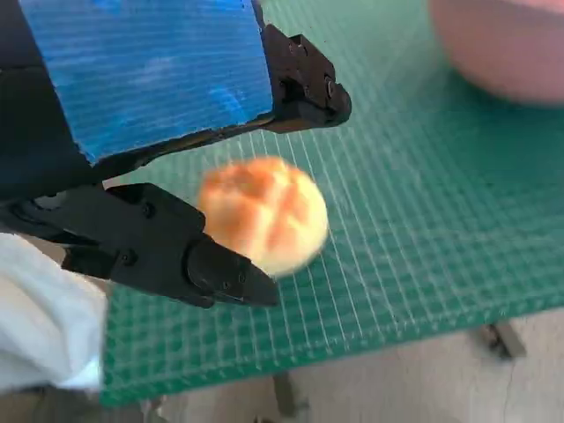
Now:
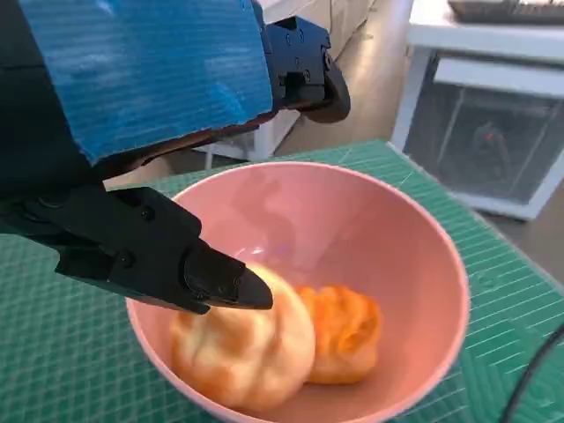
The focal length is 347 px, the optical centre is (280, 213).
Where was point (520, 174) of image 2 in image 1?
out of view
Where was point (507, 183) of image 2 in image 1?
out of view
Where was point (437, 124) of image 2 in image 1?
out of view
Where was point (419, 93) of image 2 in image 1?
out of view
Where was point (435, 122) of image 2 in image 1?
out of view
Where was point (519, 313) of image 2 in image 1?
out of view
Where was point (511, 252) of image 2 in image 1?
out of view
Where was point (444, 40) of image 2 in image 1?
out of view
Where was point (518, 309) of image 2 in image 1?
out of view
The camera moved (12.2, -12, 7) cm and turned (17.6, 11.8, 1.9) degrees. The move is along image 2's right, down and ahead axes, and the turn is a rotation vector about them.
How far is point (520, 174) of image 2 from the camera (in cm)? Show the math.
In image 1: out of view, so can't triangulate
Depth by eye ≈ 103.7 cm
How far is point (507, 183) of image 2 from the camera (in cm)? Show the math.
In image 1: out of view, so can't triangulate
Depth by eye ≈ 107.1 cm
